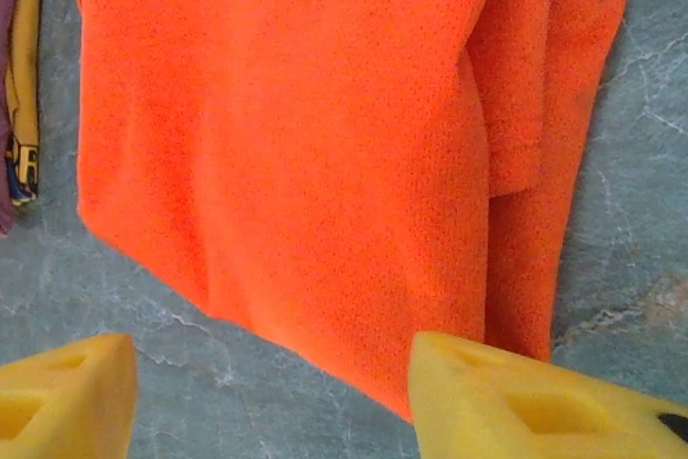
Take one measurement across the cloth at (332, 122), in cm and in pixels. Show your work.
True span ≈ 16.3 cm
Edges: (80, 122), (586, 122)
Span in pixels = 586 − 80 = 506 px
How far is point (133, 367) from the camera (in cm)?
9.5
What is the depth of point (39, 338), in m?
0.32
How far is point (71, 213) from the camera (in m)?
0.30
